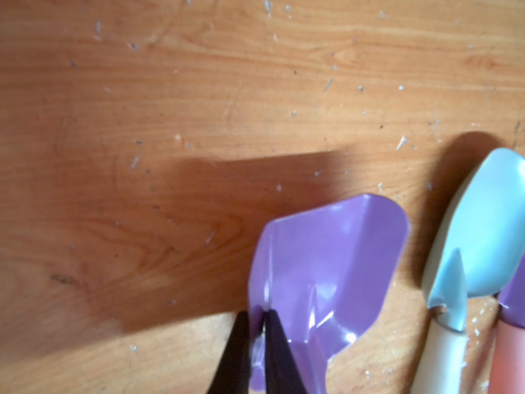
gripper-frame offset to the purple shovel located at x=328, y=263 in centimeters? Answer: Right 3.4 centimeters, up 1.1 centimeters and forward 2.0 centimeters.
